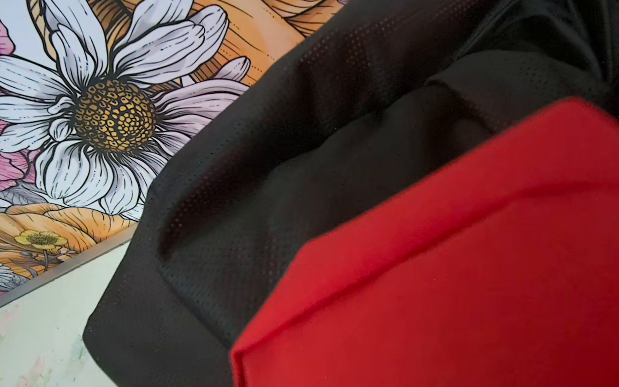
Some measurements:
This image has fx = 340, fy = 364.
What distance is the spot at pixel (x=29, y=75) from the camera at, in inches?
Estimated at 13.1 in.

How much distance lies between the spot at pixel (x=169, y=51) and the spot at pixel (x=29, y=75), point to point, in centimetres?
Somewhere around 13.1 cm.

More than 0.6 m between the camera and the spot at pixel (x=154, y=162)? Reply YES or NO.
NO

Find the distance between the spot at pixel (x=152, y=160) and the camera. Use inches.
The camera is 17.3 in from the spot at pixel (x=152, y=160).

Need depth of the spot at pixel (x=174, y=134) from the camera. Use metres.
The camera is 0.416 m from the spot at pixel (x=174, y=134).

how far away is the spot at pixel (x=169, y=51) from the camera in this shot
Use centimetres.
Approximately 33.8 cm.

